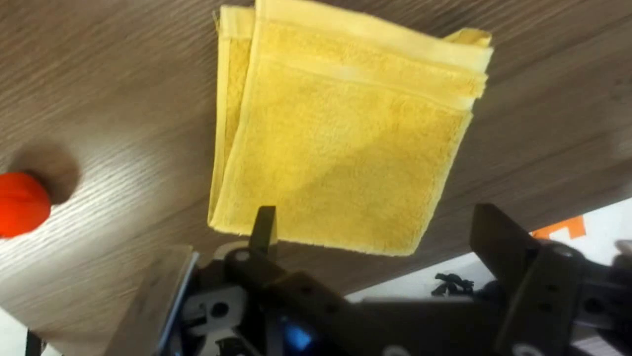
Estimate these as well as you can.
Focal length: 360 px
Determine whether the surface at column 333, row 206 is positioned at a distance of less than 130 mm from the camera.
Nope.
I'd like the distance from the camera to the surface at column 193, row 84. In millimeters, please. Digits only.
255
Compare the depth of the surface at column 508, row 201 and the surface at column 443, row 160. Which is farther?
surface at column 508, row 201
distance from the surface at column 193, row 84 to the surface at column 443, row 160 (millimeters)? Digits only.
182
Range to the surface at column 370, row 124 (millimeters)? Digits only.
243
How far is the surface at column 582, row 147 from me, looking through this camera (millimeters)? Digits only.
268
